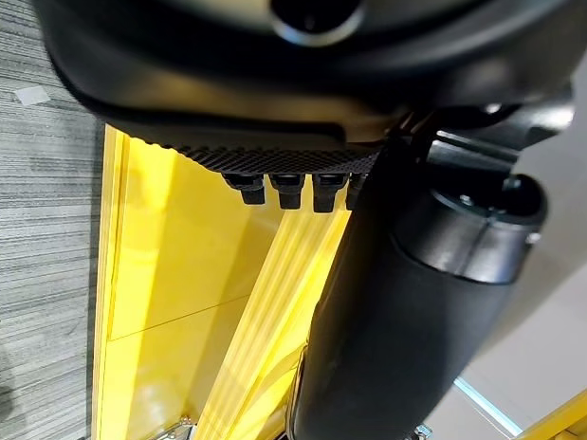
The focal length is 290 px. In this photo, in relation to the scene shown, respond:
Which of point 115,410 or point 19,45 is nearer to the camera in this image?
point 19,45

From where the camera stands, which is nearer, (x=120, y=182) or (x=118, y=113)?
(x=118, y=113)

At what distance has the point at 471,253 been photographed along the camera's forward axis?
4.7 centimetres

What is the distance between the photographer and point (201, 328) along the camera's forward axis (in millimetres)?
861

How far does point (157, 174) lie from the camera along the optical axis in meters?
0.522

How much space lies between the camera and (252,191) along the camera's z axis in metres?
0.140

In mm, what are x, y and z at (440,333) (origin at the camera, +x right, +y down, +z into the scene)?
(29, 22, 54)

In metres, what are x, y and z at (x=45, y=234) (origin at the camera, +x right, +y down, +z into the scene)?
(-0.532, 0.033, 0.654)

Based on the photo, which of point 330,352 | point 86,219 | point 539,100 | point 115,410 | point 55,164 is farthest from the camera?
point 115,410

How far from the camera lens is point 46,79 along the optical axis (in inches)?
20.36

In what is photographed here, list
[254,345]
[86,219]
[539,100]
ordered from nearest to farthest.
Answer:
[539,100]
[254,345]
[86,219]

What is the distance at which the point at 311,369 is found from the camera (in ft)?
0.255

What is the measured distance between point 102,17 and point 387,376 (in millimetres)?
83

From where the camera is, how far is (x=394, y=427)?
0.073 metres

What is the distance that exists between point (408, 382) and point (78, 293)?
924 mm

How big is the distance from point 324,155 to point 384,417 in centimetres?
6.9

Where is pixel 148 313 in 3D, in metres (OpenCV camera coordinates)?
(-0.341, 0.223, 0.697)

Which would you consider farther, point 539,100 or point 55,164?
point 55,164

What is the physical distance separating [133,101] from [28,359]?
1.060 metres

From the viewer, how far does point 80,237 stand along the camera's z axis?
0.696 meters

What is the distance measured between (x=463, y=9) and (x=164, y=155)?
53.8 centimetres

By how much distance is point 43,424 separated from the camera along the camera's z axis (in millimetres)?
923

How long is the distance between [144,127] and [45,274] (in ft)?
2.780
